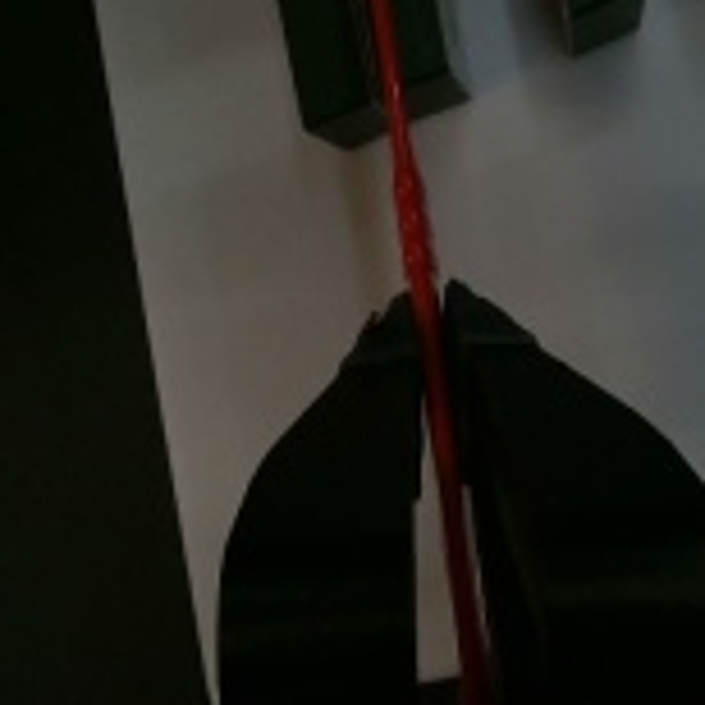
Of pixel [199, 455] and pixel [501, 258], the camera is farther from pixel [199, 455].
The actual distance between pixel [501, 258] and pixel [638, 446] is close to 0.14 m.
A string stretched from pixel [615, 249] to pixel [199, 455] would measure 0.15 m.
Between pixel [638, 446] and pixel [615, 249], the greater distance from the camera belongs to pixel [615, 249].
By my estimate, pixel [130, 377] is 0.26 m from the camera.
Along the camera's viewing axis, pixel [121, 551] is 0.26 m out.
Pixel [148, 199] is at a depth of 0.25 m.
